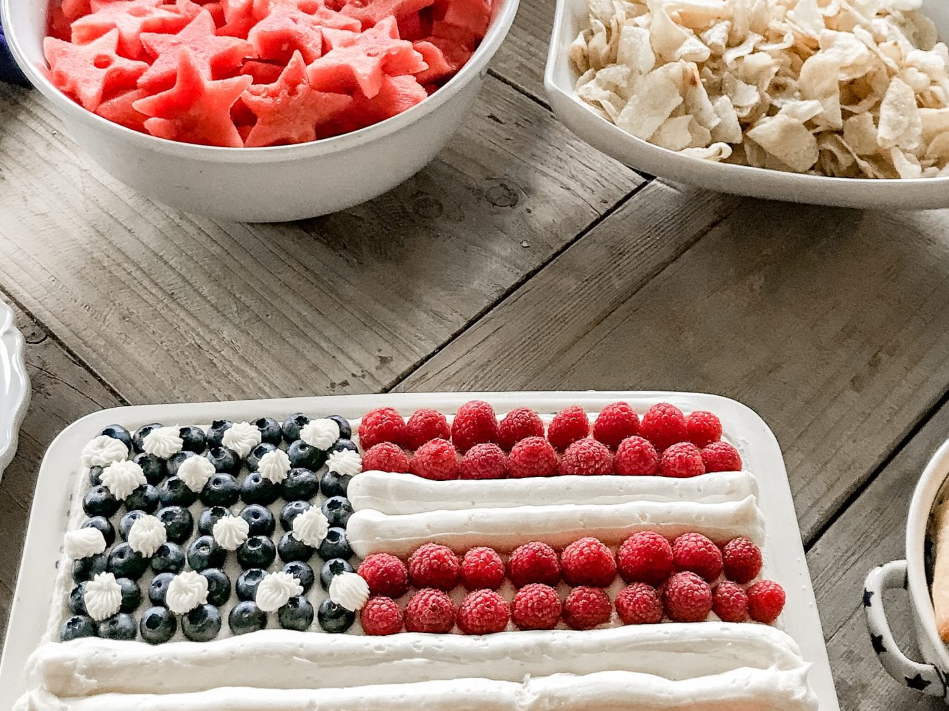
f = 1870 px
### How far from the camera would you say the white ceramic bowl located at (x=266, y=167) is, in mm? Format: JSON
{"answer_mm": 1028}

